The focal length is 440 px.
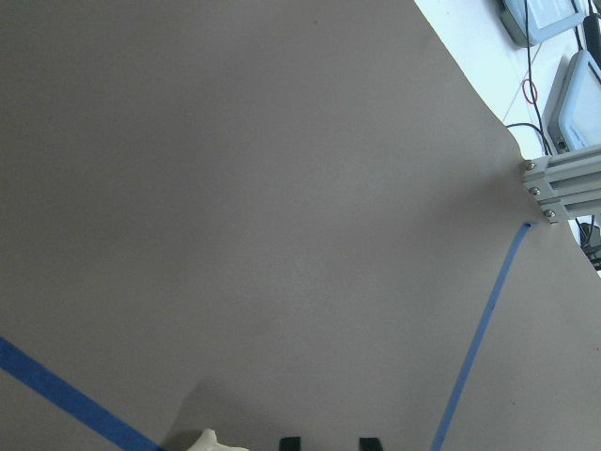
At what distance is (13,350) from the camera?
0.645 ft

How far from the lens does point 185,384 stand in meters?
0.24

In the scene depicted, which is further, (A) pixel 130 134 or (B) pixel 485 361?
(B) pixel 485 361

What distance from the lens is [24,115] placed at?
21.3 cm

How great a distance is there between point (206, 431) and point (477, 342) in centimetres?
24.8

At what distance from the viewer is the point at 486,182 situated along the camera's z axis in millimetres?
418

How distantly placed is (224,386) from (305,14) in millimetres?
264

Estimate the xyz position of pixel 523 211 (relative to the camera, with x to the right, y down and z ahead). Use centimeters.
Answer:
(22.7, -1.7, 44.6)

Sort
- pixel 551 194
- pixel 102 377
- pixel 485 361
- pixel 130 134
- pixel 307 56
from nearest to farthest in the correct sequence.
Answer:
pixel 102 377 → pixel 130 134 → pixel 307 56 → pixel 485 361 → pixel 551 194

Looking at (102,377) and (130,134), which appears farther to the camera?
(130,134)

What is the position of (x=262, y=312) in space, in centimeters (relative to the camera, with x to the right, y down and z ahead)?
(-2.4, 5.2, 26.8)

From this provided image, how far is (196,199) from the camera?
25.6cm

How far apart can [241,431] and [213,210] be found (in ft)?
0.42

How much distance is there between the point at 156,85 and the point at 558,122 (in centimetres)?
67.3

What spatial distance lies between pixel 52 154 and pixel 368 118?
0.22m

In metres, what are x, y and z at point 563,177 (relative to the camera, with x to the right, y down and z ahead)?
(0.249, -0.048, 0.413)

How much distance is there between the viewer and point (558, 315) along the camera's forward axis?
0.46 m

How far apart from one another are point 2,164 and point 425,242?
0.29m

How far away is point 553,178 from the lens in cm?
41.9

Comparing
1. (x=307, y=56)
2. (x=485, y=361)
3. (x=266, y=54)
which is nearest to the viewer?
(x=266, y=54)

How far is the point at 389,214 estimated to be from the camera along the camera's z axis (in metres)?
0.34

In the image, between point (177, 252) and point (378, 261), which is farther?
point (378, 261)

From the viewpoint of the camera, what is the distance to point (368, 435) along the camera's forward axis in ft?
0.98
